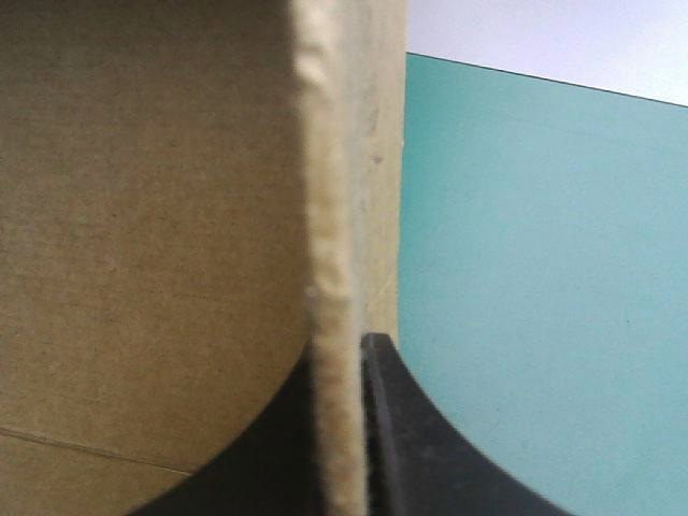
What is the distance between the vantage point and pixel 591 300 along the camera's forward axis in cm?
41.2

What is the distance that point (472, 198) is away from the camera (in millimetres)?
469

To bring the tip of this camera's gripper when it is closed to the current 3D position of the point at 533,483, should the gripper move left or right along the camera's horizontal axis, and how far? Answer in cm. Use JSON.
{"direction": "right", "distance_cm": 12.7}

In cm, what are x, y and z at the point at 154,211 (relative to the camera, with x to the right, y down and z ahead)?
(-5.6, -0.6, 15.9)

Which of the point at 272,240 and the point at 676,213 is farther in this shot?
the point at 676,213

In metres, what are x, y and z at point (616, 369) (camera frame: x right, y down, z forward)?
(0.197, 0.098, 0.386)

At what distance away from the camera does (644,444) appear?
0.361m

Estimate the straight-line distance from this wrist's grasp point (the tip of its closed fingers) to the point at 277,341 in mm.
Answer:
47

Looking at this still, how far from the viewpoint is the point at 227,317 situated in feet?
0.533

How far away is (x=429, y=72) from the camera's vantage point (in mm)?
544

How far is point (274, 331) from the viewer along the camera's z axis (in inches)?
6.42

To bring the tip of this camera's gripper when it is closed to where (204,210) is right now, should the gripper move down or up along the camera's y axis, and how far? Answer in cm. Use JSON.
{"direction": "up", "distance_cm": 3.9}

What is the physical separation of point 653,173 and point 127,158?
1.453 ft

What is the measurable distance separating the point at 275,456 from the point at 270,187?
94 mm

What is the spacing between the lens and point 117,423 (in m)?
0.173

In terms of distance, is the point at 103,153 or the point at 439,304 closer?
the point at 103,153

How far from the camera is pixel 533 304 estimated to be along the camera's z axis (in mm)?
417

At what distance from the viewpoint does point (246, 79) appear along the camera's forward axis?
150mm

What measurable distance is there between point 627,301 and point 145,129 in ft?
1.251

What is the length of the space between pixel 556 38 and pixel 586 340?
0.303 metres

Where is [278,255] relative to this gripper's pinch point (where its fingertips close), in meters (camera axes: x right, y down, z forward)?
(-0.021, -0.025, 0.037)

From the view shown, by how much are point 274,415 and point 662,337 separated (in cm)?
39.6

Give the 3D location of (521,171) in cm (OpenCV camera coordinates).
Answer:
(15.9, -5.5, 47.5)

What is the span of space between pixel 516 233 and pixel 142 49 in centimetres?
36.2

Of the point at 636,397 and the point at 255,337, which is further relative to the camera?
the point at 636,397
